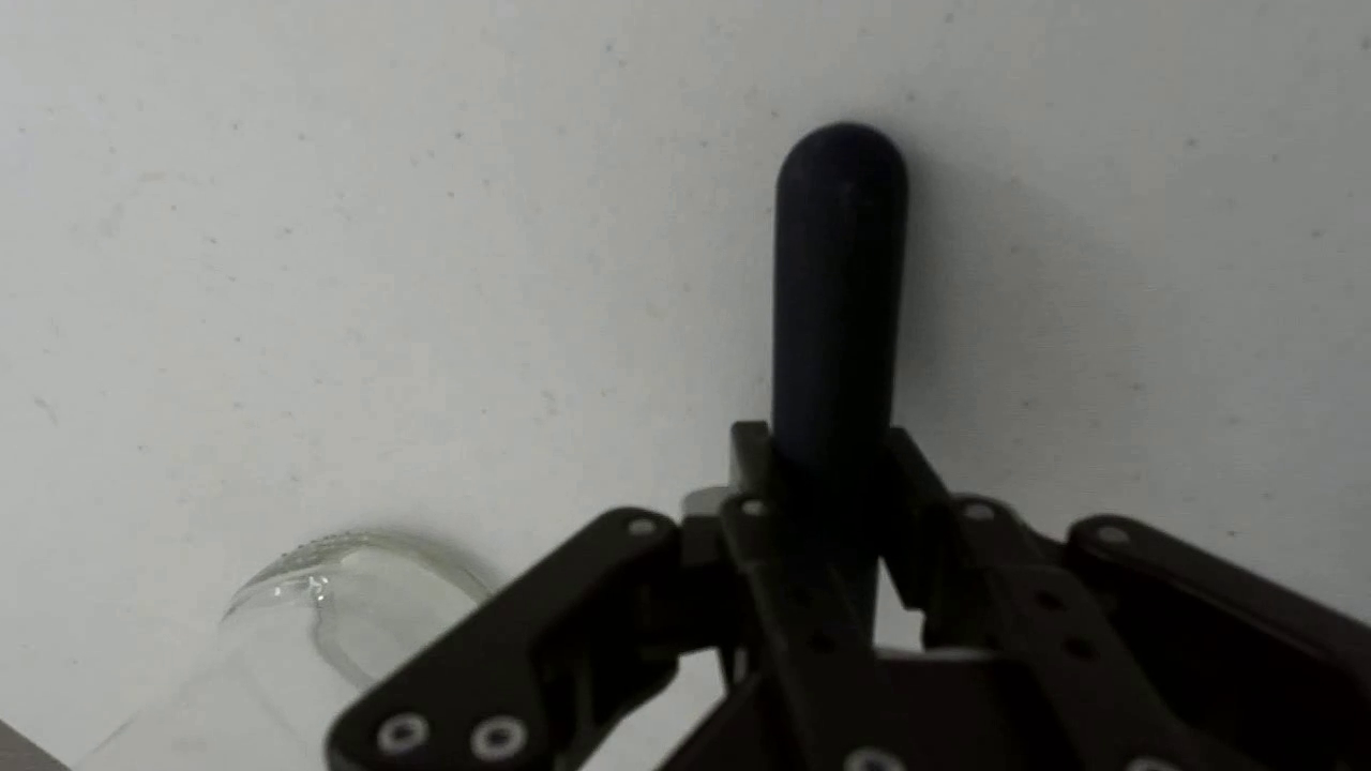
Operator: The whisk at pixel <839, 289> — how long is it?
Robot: 6.7 cm
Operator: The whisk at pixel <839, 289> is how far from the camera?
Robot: 13.9 cm
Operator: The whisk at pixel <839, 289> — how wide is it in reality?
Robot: 2.3 cm
